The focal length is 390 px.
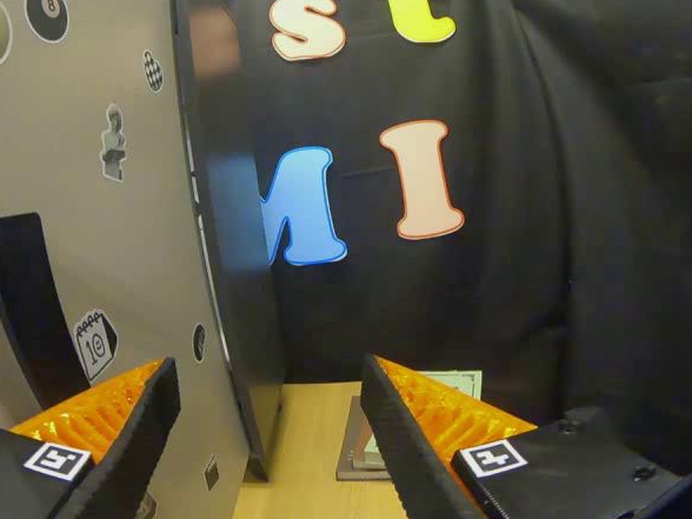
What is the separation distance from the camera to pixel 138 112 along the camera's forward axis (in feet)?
0.814

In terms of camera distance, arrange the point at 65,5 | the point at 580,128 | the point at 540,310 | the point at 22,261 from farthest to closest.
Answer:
the point at 540,310, the point at 580,128, the point at 65,5, the point at 22,261

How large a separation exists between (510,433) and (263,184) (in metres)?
0.845

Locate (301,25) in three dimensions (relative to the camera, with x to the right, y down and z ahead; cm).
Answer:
(-8.4, -67.0, 77.3)

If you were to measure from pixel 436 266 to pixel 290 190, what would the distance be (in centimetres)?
42.6

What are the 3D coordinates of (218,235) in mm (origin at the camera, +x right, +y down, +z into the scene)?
(-142, -28, 400)

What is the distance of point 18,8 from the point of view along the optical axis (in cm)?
8.9

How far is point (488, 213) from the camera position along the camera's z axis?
89.9 centimetres

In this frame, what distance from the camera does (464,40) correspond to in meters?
0.825

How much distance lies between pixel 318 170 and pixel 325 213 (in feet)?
0.390

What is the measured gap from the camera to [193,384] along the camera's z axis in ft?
1.103

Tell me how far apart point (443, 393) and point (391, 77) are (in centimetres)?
91.9

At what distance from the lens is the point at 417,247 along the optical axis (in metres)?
0.928

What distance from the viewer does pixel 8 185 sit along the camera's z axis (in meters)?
0.115

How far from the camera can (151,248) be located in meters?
0.276

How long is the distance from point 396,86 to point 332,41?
210mm

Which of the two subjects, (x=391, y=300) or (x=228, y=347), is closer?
(x=228, y=347)

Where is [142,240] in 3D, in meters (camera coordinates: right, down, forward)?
(-0.158, -0.013, 0.261)

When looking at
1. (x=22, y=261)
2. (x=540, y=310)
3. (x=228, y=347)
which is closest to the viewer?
(x=22, y=261)

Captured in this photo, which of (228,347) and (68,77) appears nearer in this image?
(68,77)

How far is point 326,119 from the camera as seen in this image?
0.844 metres

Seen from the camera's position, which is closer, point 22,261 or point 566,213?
point 22,261

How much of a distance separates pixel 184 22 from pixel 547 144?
2.745ft
